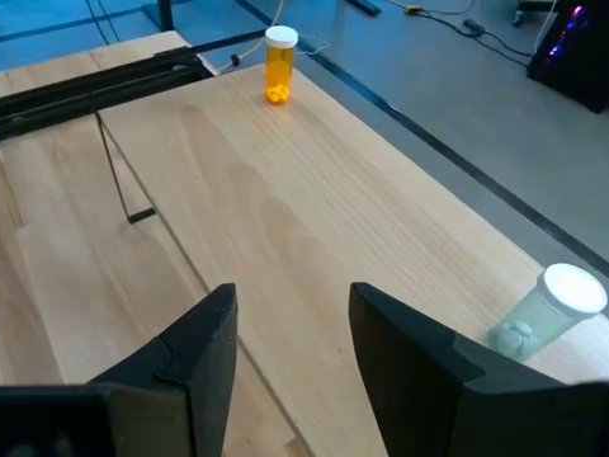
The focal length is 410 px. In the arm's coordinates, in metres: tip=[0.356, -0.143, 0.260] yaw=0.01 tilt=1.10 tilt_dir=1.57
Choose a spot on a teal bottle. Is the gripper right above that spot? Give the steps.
Teal bottle: pixel (551, 311)
Spot straight below the gripper: (277, 436)
Error right in the picture ≈ 0.126 m
Error up in the picture ≈ 0.041 m
Picture right, in the arm's axes = (cos(yaw), sin(yaw)) = (cos(0.01), sin(0.01)) = (1.000, 0.010)
Picture up, in the arm's axes = (-sin(yaw), cos(yaw)) = (-0.010, 1.000)
Move = error right * picture right + error up * picture up = 0.126 * (1.000, 0.010) + 0.041 * (-0.010, 1.000) = (0.126, 0.042) m
Target = tip + move = (0.356, -0.143) + (0.126, 0.042) = (0.482, -0.101) m
Distance to move = sqrt(0.126^2 + 0.042^2) = 0.133 m
Lined up (within 0.02 m)? 0.133 >= 0.02, so no
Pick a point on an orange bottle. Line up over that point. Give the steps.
Orange bottle: pixel (281, 64)
Spot straight below the gripper: (277, 436)
Error right in the picture ≈ 0.007 m
Error up in the picture ≈ 0.280 m
Picture right, in the arm's axes = (cos(yaw), sin(yaw)) = (cos(0.01), sin(0.01)) = (1.000, 0.010)
Picture up, in the arm's axes = (-sin(yaw), cos(yaw)) = (-0.010, 1.000)
Move = error right * picture right + error up * picture up = 0.007 * (1.000, 0.010) + 0.280 * (-0.010, 1.000) = (0.004, 0.280) m
Target = tip + move = (0.356, -0.143) + (0.004, 0.280) = (0.360, 0.137) m
Distance to move = sqrt(0.004^2 + 0.280^2) = 0.280 m
Lined up before moving (within 0.02 m)? 0.280 >= 0.02, so no
